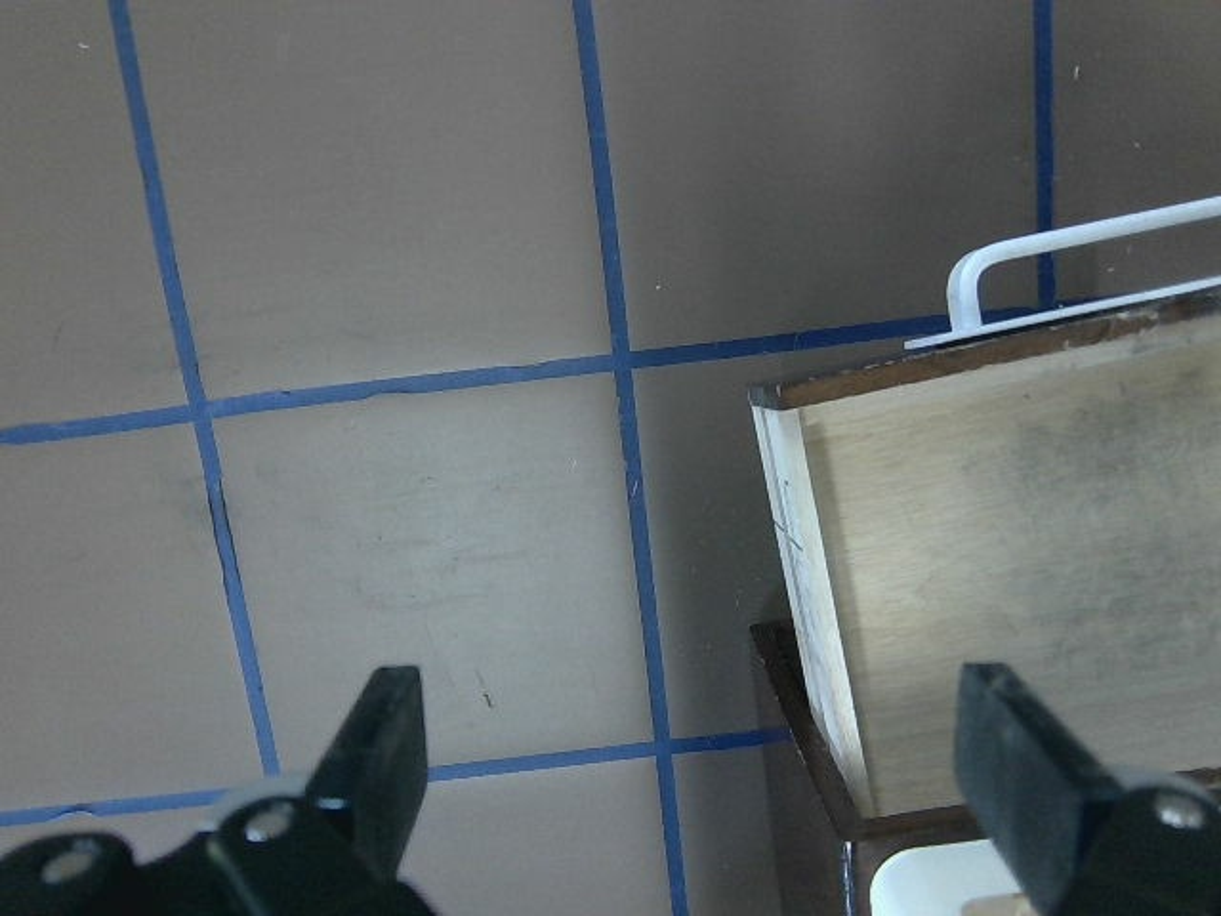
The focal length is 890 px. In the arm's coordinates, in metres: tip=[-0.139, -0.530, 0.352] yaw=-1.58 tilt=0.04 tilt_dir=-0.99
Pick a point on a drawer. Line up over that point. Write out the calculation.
Drawer: at (1010, 537)
Where the gripper would land: (638, 412)
Error right in the image ~ 0.160 m
Error up in the image ~ -0.044 m
Image right, in the arm's axes = (cos(yaw), sin(yaw)) = (cos(-1.58), sin(-1.58)) = (-0.009, -1.000)
Image up, in the arm's axes = (-sin(yaw), cos(yaw)) = (1.000, -0.009)
Move = error right * image right + error up * image up = 0.160 * (-0.009, -1.000) + (-0.044) * (1.000, -0.009) = (-0.045, -0.160) m
New position = tip + move = (-0.139, -0.530) + (-0.045, -0.160) = (-0.184, -0.690) m
Distance to move = sqrt((-0.045)**2 + (-0.160)**2) = 0.166 m
Lined up already (within 0.02 m)? 0.166 >= 0.02, so no
